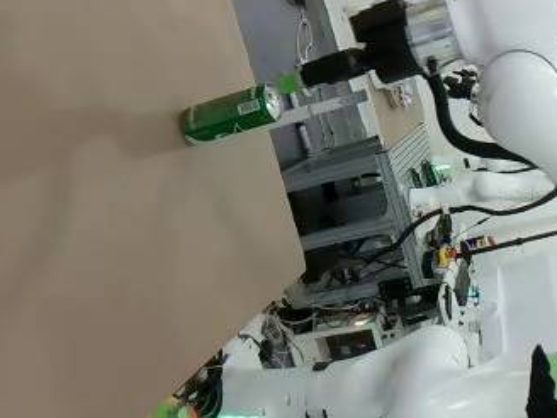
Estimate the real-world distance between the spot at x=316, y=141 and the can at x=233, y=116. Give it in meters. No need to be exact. ~2.85 m.
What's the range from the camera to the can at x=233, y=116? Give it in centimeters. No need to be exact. ~77 cm.
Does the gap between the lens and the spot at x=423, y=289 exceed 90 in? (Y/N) Y.
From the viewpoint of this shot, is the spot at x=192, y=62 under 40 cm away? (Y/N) N.
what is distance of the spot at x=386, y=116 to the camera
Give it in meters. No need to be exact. ~2.50 m.
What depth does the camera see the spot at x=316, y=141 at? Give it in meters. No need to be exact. ~3.59 m.
